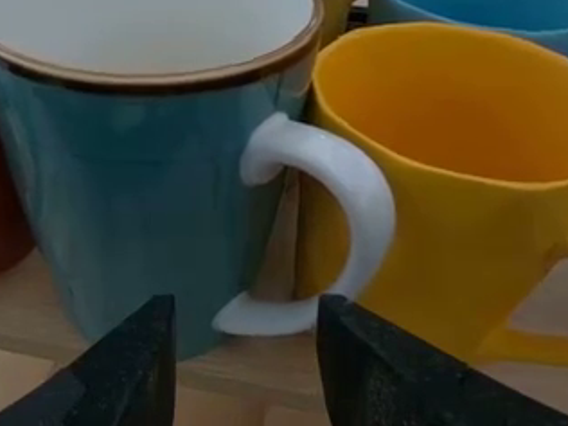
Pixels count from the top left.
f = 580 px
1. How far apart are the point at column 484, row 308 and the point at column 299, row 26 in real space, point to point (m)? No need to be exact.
About 0.09 metres apart.
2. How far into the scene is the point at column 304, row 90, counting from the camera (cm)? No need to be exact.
That's 15 centimetres.
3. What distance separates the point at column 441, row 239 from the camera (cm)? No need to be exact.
Roughly 15 centimetres.
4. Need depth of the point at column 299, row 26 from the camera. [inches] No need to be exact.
The depth is 6 inches.
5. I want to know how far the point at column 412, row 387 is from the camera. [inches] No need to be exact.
3 inches.
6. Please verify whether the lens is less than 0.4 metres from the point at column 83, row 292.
yep
